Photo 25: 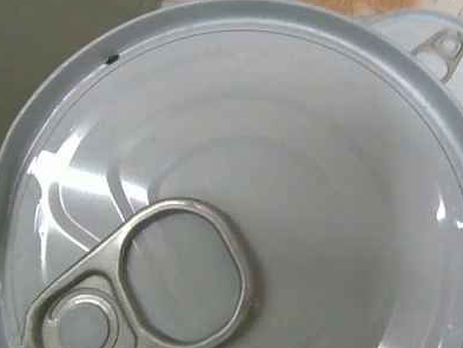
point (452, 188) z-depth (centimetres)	6.3
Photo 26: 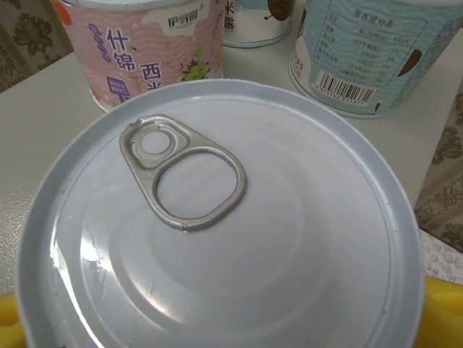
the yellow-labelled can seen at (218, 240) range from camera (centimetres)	9.2
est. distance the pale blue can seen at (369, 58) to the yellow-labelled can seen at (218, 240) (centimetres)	10.6
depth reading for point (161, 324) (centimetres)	7.8
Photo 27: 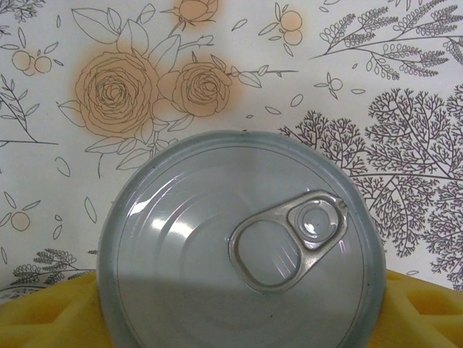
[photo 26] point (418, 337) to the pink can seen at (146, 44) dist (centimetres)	12.5
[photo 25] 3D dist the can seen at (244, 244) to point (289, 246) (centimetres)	0.6
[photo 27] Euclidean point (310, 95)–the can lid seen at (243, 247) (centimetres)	8.7
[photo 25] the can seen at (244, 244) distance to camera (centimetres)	6.4
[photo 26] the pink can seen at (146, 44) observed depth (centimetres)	10.7
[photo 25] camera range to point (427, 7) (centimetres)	28.5
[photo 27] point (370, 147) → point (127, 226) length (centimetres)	11.3
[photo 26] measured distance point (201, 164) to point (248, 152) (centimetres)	1.9
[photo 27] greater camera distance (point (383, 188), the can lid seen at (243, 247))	point (383, 188)
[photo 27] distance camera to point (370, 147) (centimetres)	13.4
